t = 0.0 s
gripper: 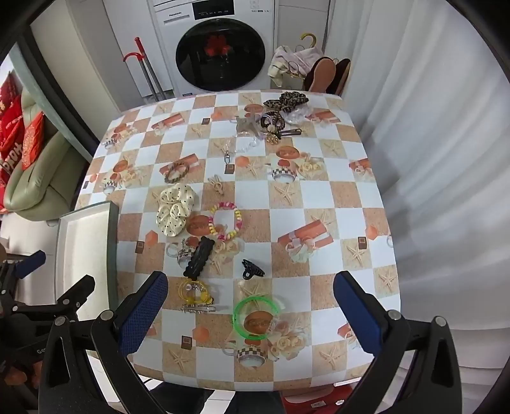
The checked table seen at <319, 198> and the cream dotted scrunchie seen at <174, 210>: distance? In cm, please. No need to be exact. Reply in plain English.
The distance from the checked table seen at <319, 198> to the cream dotted scrunchie seen at <174, 210> is 28 cm.

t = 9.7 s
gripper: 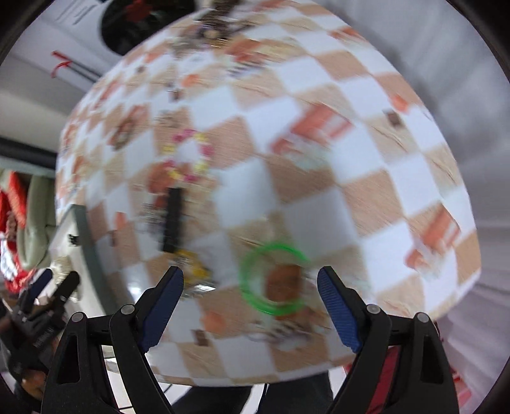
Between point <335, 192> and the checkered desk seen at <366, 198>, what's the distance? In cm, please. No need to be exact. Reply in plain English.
The 3D distance between point <335, 192> and the checkered desk seen at <366, 198> comes to 4 cm.

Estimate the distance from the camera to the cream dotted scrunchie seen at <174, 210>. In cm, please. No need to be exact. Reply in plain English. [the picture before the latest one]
The cream dotted scrunchie seen at <174, 210> has a depth from the camera of 34 cm.

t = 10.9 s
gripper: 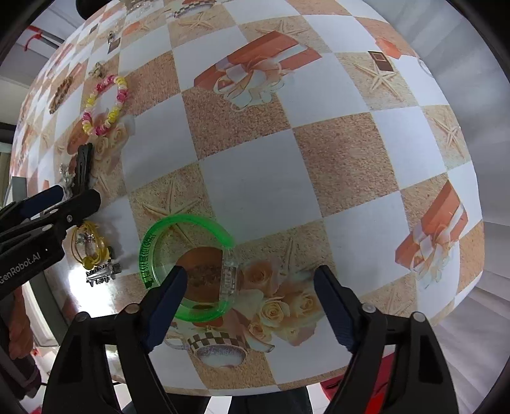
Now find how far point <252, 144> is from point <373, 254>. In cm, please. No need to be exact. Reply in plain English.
The Euclidean distance from point <373, 254> to point <252, 144> measures 11 cm.

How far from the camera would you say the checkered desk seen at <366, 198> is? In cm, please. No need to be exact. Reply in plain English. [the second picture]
Looking through the camera, the checkered desk seen at <366, 198> is about 18 cm away.

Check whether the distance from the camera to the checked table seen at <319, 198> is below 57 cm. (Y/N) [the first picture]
Y

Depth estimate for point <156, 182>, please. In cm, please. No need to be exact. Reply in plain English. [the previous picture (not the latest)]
Along the camera's viewing axis, point <156, 182> is 25 cm out.

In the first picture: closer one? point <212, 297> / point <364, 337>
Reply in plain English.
Between point <212, 297> and point <364, 337>, the lens is nearest to point <364, 337>.

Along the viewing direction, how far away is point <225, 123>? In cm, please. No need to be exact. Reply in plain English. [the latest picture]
The estimated depth of point <225, 123> from the camera is 12 cm.

